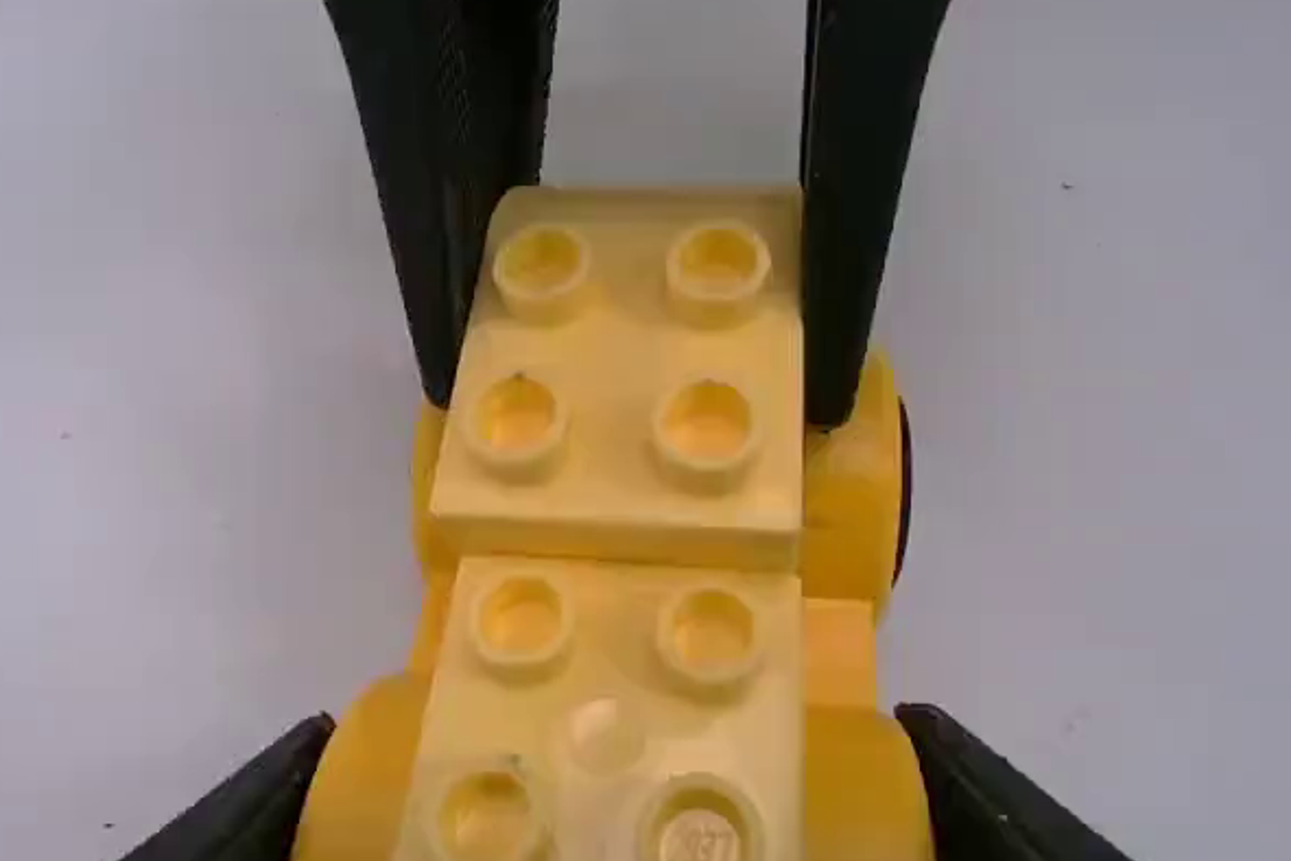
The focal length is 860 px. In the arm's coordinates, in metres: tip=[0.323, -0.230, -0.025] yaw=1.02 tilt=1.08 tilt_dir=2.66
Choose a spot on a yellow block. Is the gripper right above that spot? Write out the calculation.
Yellow block: at (603, 811)
Where the gripper would land: (619, 757)
Offset right in the image ≈ 0.002 m
Offset up in the image ≈ -0.013 m
Image right, in the arm's axes = (cos(yaw), sin(yaw)) = (cos(1.02), sin(1.02)) = (0.523, 0.852)
Image up, in the arm's axes = (-sin(yaw), cos(yaw)) = (-0.852, 0.523)
Move = offset right * image right + offset up * image up = 0.002 * (0.523, 0.852) + (-0.013) * (-0.852, 0.523) = (0.012, -0.005) m
New position = tip + move = (0.323, -0.230) + (0.012, -0.005) = (0.335, -0.235) m
Length of the move = sqrt(0.012^2 + (-0.005)^2) = 0.013 m
Lined up (within 0.02 m)? 0.013 < 0.02, so yes
